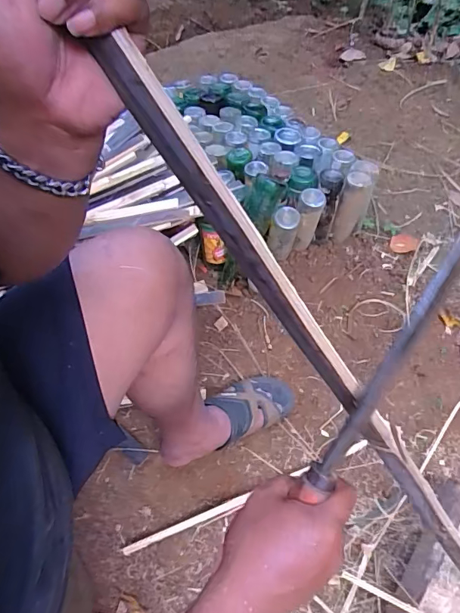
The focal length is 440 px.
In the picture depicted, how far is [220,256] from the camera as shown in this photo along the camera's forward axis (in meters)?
1.024

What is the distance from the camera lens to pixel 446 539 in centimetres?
48.9

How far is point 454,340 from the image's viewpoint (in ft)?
3.210

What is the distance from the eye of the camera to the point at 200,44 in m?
1.966

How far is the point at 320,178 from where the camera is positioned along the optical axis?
102.6 centimetres

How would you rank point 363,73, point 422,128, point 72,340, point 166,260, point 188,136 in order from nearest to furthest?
1. point 188,136
2. point 72,340
3. point 166,260
4. point 422,128
5. point 363,73

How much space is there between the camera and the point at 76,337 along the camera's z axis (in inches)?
18.32

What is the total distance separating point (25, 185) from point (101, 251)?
0.199 metres

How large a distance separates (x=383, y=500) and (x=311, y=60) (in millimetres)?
1752

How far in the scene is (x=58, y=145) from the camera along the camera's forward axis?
0.845 feet

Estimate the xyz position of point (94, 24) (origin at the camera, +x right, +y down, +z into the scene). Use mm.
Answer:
(-63, -132, 206)

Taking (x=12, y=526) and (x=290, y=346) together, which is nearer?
(x=12, y=526)

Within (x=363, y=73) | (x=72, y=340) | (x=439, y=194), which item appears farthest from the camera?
(x=363, y=73)

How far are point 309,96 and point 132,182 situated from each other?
3.415 feet

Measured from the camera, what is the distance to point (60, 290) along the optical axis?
1.551ft

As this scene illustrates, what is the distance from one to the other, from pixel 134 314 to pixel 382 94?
155.4 cm

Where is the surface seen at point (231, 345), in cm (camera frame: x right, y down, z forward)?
(0.2, 8.5, 96.5)

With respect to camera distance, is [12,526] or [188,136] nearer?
[188,136]

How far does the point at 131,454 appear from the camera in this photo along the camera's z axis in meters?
0.836

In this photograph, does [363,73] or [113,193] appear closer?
[113,193]

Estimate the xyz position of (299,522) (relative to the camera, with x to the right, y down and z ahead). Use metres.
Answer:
(0.054, 0.168, 0.343)

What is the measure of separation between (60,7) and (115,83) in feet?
0.139

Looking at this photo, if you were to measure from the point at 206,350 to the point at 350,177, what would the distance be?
51.3 centimetres
